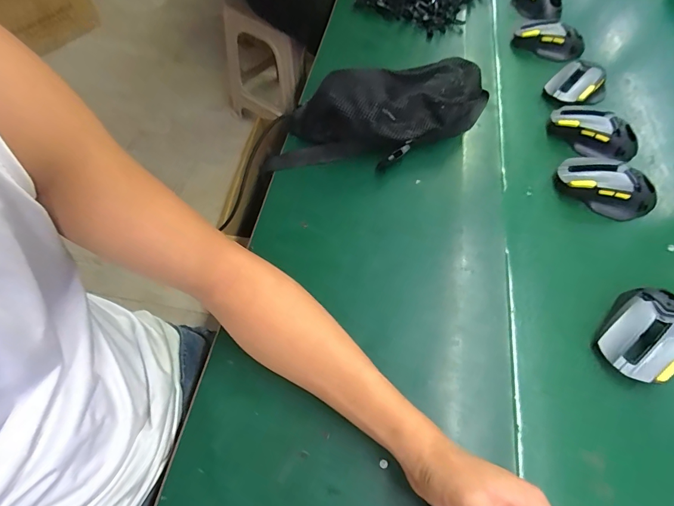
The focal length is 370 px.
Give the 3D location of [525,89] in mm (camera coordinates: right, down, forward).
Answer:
(308, -267, 608)

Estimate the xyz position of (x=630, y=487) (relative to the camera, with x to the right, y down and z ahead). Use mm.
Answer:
(729, 584, 925)

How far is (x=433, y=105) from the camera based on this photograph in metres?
0.490

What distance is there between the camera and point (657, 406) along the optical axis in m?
0.910

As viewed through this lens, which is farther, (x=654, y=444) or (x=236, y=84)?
(x=236, y=84)

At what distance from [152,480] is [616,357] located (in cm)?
48.4

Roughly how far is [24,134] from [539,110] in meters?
0.626

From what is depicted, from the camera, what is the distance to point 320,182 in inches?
19.55

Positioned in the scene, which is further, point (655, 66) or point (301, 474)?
point (655, 66)

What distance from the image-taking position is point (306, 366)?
0.324 metres

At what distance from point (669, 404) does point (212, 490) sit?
1.080m

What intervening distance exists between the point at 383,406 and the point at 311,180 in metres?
0.306

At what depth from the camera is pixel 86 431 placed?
32.3 cm

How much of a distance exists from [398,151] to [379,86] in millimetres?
86

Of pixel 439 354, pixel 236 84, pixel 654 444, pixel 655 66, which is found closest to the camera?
pixel 439 354

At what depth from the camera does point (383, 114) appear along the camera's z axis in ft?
1.566

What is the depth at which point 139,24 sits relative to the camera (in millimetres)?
1790

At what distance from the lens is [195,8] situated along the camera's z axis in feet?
5.835

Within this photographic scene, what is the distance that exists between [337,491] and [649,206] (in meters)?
0.486

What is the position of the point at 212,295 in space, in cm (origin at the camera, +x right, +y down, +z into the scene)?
(-11.0, 3.8, 32.9)

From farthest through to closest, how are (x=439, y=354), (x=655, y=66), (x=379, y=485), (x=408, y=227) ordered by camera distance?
(x=655, y=66) > (x=408, y=227) > (x=439, y=354) > (x=379, y=485)

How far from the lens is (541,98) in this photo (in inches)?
22.66
